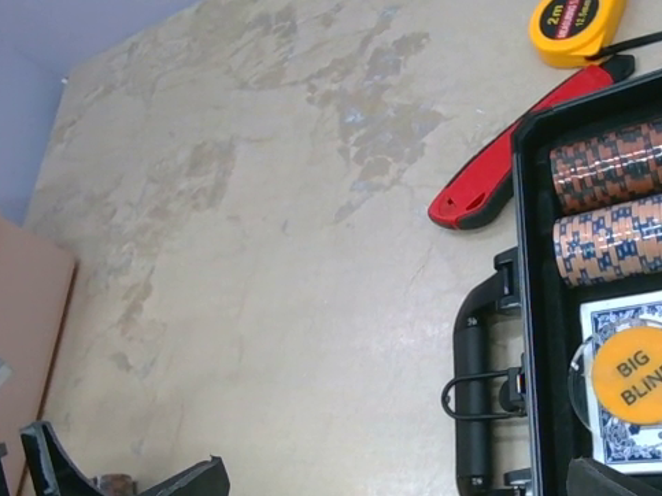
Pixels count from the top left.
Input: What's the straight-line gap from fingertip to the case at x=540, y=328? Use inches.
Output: roughly 7.2 inches
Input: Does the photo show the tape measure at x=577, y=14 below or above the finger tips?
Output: above
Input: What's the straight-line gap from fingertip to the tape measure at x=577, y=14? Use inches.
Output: roughly 14.1 inches
